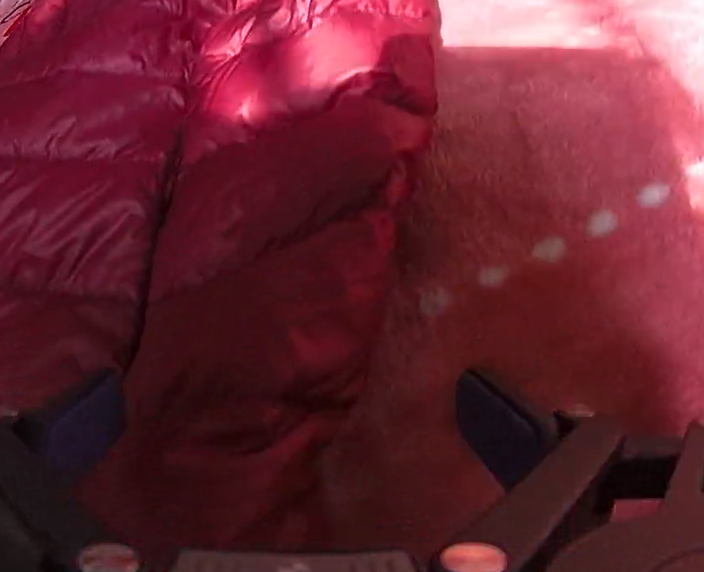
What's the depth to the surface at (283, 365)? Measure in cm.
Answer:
14 centimetres from the camera.
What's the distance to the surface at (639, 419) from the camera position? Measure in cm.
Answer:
Estimated at 12 centimetres.
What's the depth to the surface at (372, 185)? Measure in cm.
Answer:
17 centimetres from the camera.
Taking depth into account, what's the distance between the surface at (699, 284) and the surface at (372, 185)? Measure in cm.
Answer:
Best guess: 9 centimetres.
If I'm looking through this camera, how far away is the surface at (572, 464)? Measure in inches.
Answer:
About 3 inches.
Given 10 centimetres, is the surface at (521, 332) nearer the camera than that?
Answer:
No.
